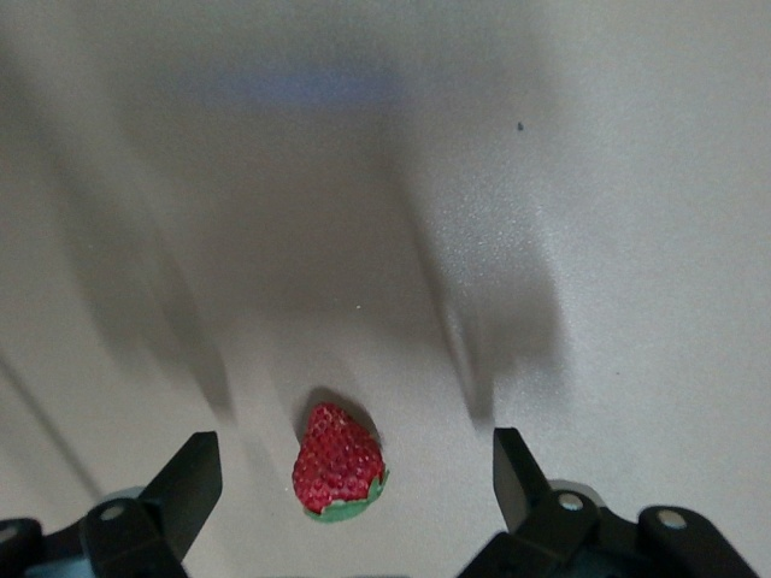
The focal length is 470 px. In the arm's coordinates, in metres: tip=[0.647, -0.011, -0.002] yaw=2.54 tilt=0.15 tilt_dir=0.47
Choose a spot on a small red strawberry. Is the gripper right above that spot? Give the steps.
Small red strawberry: pixel (339, 476)
Going straight down, the gripper lands at: (357, 460)
Gap right in the image ≈ -0.003 m
Gap up in the image ≈ 0.006 m (measured in the arm's xy plane; from this camera angle, the point appears below the landing spot)
Image right, in the arm's axes = (cos(yaw), sin(yaw)) = (cos(2.54), sin(2.54)) = (-0.824, 0.566)
Image up, in the arm's axes = (-sin(yaw), cos(yaw)) = (-0.566, -0.824)
Move = gap right · image right + gap up · image up = -0.003 · (-0.824, 0.566) + 0.006 · (-0.566, -0.824) = (-0.001, -0.007) m
New position = tip + move = (0.647, -0.011) + (-0.001, -0.007) = (0.646, -0.018) m
Length of the move = √((-0.001)² + (-0.007)²) = 0.007 m
Lined up (within 0.02 m)? 0.007 < 0.02, so yes
